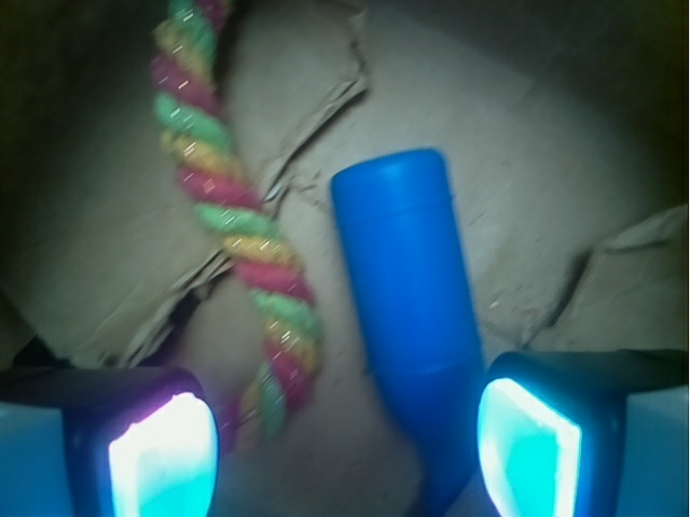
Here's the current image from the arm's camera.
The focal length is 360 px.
**Which object lies further away from the lens, the spot at <220, 287> or the blue bottle @ <404, 291>?**
the spot at <220, 287>

**What's the distance from my viewpoint to the spot at <670, 255>?**
4 inches

**Depth to the spot at <147, 217>, please.**
5 inches

**For this image, determine the depth of the spot at <320, 143>.**
5 inches

